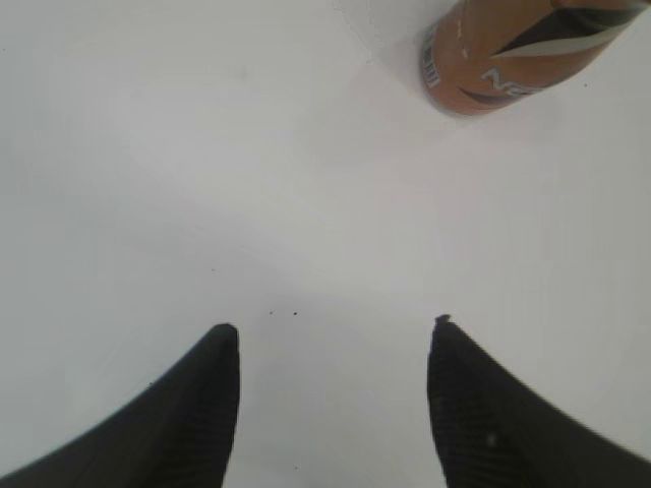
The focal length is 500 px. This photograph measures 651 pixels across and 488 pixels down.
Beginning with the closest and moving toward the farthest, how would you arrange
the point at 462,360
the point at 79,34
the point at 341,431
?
the point at 462,360
the point at 79,34
the point at 341,431

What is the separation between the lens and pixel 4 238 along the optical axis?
240 millimetres

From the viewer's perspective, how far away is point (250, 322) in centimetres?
26.1

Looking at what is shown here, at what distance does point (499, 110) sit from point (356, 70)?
0.278 feet

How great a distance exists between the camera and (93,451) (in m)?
0.07

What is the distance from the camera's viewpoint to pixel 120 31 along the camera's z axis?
9.68 inches

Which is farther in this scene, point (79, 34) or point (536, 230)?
point (536, 230)

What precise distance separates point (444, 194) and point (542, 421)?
0.685 ft

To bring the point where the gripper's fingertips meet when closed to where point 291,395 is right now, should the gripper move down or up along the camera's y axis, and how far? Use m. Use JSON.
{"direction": "down", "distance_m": 0.057}

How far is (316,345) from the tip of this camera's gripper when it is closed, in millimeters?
151

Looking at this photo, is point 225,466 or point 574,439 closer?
point 574,439

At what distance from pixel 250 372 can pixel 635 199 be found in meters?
0.24

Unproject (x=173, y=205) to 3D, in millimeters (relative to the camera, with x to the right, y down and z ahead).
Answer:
(-77, -11, 252)

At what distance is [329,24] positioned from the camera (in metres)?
0.26

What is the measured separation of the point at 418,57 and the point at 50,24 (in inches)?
7.26

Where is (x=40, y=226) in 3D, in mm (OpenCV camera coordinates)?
(-137, -1, 242)

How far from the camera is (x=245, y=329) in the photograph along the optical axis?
0.26 m

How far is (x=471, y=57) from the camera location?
0.708 ft

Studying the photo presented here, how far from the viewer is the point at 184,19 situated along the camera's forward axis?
25.1 centimetres

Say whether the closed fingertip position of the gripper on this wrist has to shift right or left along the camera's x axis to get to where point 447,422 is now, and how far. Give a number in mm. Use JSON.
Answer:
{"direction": "right", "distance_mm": 23}

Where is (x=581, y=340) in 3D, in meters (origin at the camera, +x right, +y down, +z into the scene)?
(0.150, 0.066, 0.297)

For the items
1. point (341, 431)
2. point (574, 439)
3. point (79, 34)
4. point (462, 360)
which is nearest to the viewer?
point (574, 439)

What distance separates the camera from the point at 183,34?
251 millimetres

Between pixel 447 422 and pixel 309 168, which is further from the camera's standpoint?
pixel 309 168

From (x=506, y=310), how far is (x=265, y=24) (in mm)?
204

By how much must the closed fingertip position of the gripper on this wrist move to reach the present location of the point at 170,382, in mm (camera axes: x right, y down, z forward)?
(-30, -4, -31)

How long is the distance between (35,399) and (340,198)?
179mm
